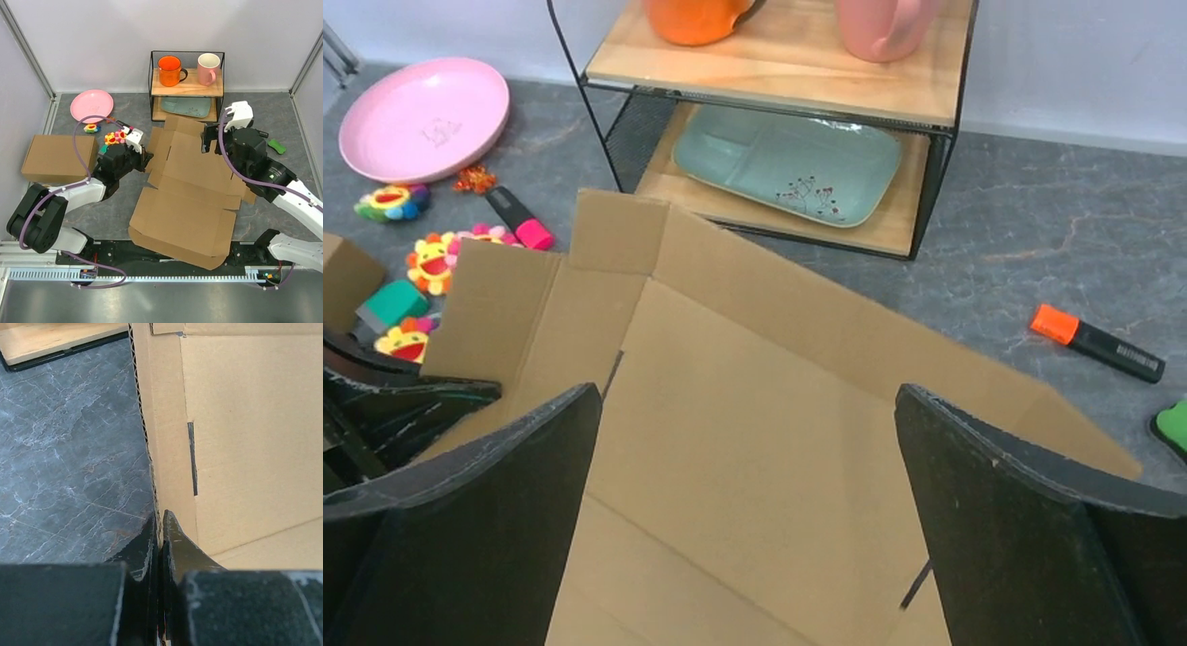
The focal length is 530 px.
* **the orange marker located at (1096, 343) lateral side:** right
